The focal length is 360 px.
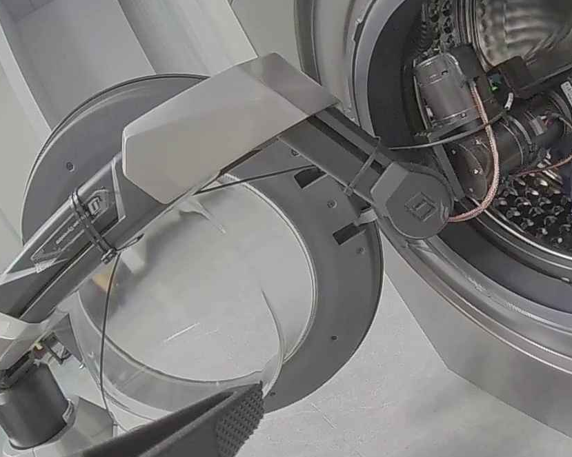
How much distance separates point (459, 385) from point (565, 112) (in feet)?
1.837

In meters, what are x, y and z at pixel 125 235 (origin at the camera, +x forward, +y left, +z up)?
(0.287, 0.126, -0.006)

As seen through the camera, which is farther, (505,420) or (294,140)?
(505,420)

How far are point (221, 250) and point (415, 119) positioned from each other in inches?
10.14

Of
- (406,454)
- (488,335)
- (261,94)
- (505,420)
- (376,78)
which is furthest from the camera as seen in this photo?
(406,454)

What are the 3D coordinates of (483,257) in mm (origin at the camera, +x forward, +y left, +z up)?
(337, -204, -34)

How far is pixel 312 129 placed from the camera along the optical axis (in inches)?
9.83

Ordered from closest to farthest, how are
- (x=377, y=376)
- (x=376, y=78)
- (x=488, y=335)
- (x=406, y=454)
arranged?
(x=376, y=78) < (x=488, y=335) < (x=406, y=454) < (x=377, y=376)

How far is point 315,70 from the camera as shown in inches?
13.61

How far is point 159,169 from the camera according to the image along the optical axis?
0.856ft

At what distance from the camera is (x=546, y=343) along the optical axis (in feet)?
0.936

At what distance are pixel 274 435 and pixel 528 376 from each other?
0.633 metres

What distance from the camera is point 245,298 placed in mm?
451

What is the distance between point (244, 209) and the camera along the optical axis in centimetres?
39.7

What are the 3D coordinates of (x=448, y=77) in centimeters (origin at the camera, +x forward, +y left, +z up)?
(23.2, -11.4, 11.4)

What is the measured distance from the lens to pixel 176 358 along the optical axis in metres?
0.496

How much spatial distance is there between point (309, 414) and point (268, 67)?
2.524ft

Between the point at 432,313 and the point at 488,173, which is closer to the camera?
the point at 488,173

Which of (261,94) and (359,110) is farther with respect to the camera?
(359,110)

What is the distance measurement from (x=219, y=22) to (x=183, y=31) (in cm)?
74.7

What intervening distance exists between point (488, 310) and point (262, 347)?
0.965ft

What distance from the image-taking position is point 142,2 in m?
2.861

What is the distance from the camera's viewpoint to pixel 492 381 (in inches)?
18.50
